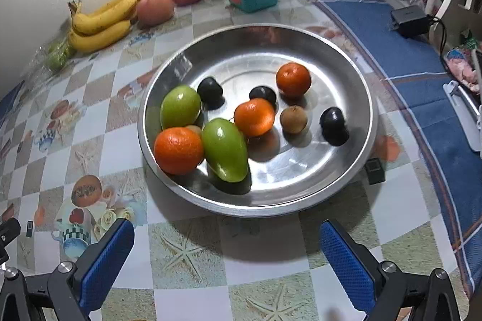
Q1. Photographed from the same distance, which would take up more pixels in the image, the metal dish at (296, 172) or the orange at (179, 151)?
A1. the metal dish

Q2. If a gripper carried one of them right in front of its camera, which would leave more of the scene visible, the metal dish at (296, 172) or the orange at (179, 151)?
A2. the orange

